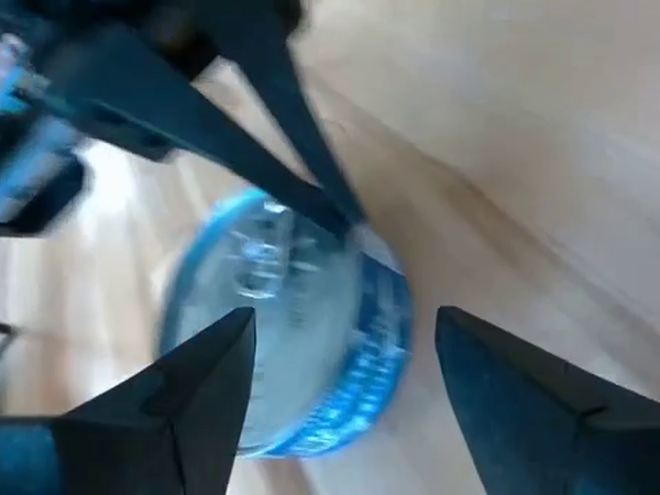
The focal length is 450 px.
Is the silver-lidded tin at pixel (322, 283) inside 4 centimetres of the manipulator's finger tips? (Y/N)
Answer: Y
